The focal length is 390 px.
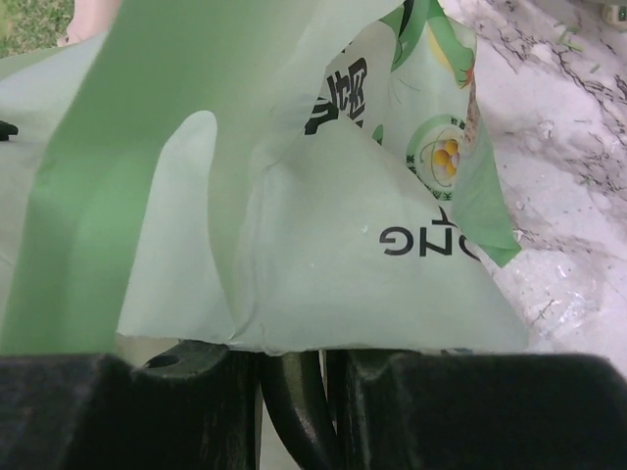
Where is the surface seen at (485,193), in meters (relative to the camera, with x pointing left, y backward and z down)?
(-0.105, -0.237, -0.027)

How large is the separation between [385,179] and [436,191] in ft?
0.293

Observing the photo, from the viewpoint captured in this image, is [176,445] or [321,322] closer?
[176,445]

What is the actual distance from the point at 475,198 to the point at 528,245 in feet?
0.193

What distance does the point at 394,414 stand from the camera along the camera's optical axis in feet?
0.141

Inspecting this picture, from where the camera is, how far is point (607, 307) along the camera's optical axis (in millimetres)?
243

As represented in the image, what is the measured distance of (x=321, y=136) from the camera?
0.342 feet

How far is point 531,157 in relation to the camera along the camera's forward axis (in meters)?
0.256

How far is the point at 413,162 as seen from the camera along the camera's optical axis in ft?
0.582

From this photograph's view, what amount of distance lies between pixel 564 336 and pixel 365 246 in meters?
0.233

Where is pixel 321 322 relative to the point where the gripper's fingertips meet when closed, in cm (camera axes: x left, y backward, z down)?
(-0.8, 6.9, 0.0)

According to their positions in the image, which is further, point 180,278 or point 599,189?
point 599,189

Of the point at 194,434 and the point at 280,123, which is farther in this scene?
the point at 280,123

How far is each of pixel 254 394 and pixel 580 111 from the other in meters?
0.267

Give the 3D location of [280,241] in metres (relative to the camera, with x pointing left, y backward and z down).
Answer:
(0.008, -0.089, 0.001)

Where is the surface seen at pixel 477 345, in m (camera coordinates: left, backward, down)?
(-0.034, -0.080, 0.023)

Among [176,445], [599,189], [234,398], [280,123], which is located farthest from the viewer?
[599,189]

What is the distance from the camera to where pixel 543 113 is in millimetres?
253

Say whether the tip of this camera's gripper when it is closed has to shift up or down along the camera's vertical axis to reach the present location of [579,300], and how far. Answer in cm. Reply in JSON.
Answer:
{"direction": "down", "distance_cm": 2.3}

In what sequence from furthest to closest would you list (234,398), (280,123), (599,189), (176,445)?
(599,189), (280,123), (234,398), (176,445)

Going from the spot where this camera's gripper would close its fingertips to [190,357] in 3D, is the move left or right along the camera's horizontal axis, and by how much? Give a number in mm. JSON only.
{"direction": "left", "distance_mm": 17}

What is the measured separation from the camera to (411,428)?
0.038m

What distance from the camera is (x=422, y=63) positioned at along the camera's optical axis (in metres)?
0.175

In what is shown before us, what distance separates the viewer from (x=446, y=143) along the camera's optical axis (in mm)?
175

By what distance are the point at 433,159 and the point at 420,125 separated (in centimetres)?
1.6

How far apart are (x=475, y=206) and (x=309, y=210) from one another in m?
0.176

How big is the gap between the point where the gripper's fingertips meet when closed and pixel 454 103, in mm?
109
